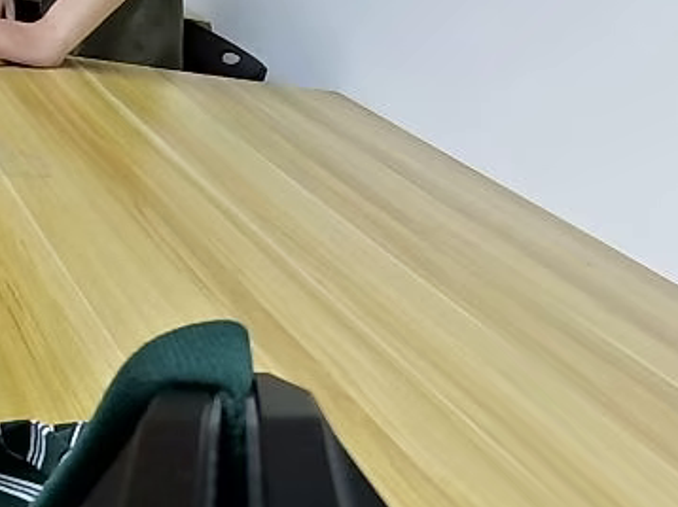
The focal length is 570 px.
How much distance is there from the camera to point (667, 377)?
0.545 metres

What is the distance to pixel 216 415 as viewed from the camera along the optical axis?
0.259ft

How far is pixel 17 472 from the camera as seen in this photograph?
227mm

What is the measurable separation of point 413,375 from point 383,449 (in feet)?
0.283

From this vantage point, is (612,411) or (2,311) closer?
(2,311)

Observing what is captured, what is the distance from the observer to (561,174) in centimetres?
82.8

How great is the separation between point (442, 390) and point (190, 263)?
8.35 inches

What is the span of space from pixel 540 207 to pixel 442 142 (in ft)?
0.613

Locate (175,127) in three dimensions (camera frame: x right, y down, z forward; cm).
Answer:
(-19.8, -15.2, 69.8)

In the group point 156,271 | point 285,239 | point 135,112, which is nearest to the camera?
point 156,271

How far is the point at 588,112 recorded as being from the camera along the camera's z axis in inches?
31.38

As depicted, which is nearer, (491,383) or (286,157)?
(491,383)

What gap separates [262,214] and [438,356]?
22.5 cm

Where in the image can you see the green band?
(182, 358)

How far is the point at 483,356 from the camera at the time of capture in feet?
1.554

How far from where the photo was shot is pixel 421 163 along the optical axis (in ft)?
2.859

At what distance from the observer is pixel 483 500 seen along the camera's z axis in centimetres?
33.4

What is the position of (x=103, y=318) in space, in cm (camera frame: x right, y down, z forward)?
(-15.2, 4.1, 35.3)
